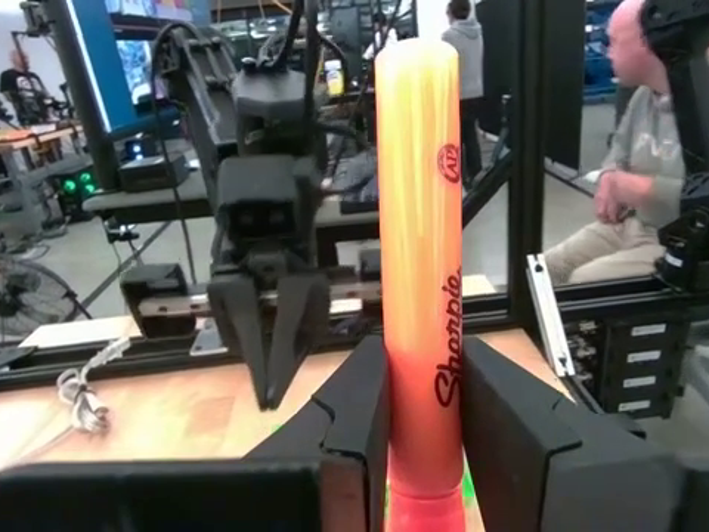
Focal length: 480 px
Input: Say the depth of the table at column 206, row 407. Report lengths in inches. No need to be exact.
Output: 22 in
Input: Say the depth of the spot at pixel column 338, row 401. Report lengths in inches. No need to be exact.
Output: 3 in
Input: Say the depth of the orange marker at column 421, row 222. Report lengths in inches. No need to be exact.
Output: 4 in
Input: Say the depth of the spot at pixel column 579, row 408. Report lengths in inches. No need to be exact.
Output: 3 in
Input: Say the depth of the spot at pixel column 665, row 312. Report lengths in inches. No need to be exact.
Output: 24 in
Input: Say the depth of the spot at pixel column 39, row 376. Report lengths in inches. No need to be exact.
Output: 25 in
